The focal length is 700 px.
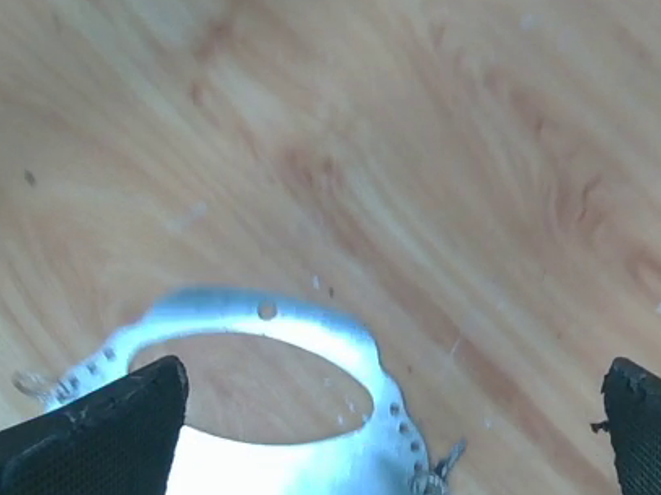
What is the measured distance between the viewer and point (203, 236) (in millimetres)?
348

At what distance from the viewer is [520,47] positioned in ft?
1.181

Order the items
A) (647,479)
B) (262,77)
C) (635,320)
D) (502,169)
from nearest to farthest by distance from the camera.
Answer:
1. (647,479)
2. (635,320)
3. (502,169)
4. (262,77)

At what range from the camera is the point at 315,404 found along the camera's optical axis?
12.71 inches

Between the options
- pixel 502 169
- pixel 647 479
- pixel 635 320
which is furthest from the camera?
pixel 502 169

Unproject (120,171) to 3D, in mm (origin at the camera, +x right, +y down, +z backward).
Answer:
(-101, -37, -360)

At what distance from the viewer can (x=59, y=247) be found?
35.3cm

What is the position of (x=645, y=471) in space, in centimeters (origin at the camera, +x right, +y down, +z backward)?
(5.5, 3.9, -11.3)

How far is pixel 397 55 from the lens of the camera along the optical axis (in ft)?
1.195

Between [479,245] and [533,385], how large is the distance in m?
0.072

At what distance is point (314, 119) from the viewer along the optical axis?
1.177ft

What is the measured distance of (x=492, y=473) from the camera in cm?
30.8

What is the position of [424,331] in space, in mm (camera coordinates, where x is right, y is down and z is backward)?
(45, 40, -327)

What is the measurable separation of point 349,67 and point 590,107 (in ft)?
0.411

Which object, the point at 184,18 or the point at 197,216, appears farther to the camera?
the point at 184,18

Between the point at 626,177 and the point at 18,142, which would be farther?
the point at 18,142

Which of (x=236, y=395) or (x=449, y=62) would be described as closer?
(x=236, y=395)

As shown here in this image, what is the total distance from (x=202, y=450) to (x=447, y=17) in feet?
0.815

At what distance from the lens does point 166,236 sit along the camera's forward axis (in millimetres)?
350

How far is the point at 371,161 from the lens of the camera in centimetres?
35.1

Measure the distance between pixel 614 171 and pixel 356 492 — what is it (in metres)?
0.201

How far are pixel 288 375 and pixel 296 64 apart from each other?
158 millimetres

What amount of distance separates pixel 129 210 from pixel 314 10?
13.9 cm
